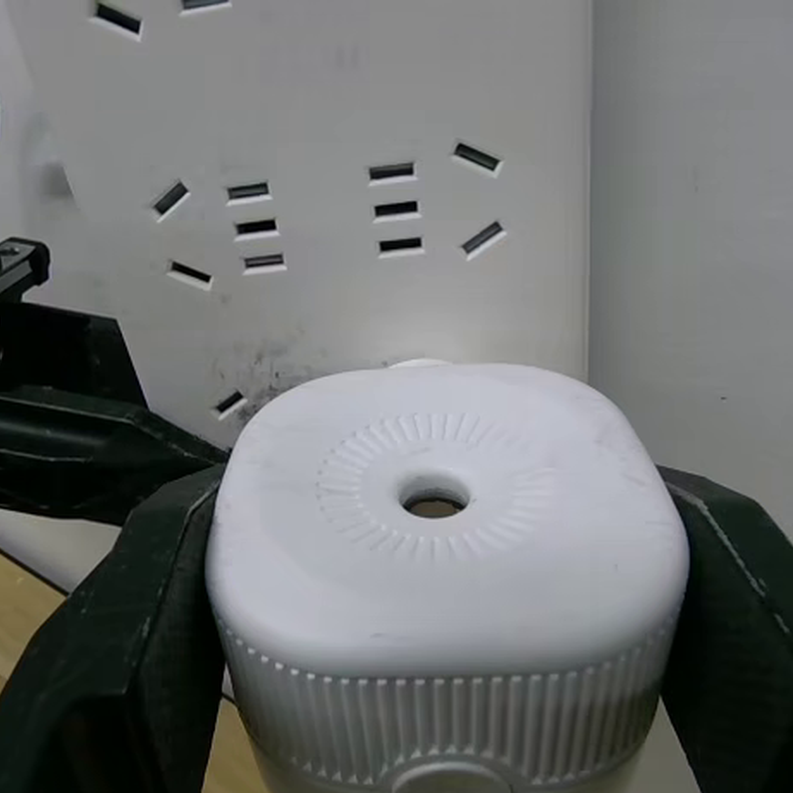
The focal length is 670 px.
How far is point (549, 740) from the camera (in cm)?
6.7
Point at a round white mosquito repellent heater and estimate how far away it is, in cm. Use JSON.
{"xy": [448, 571], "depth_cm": 7.0}
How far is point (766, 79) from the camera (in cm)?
11.6
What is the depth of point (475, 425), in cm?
9.2
